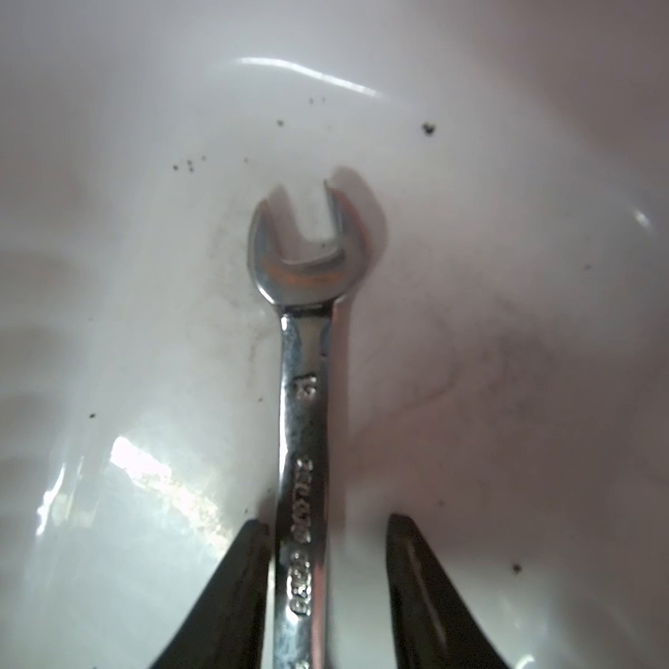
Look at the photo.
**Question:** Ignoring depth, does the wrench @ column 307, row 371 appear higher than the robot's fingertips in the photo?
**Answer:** Yes.

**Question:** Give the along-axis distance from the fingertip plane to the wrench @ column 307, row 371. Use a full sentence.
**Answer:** Only counting the approach direction, the wrench @ column 307, row 371 is forward of the fingertip plane by 0.009 m.

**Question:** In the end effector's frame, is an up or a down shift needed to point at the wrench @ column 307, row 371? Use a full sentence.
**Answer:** In the gripper frame, the vertical direction toward the wrench @ column 307, row 371 is up.

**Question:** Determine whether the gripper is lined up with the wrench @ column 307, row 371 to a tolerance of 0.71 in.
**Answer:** no

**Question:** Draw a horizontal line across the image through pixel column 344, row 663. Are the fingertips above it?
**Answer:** Yes.

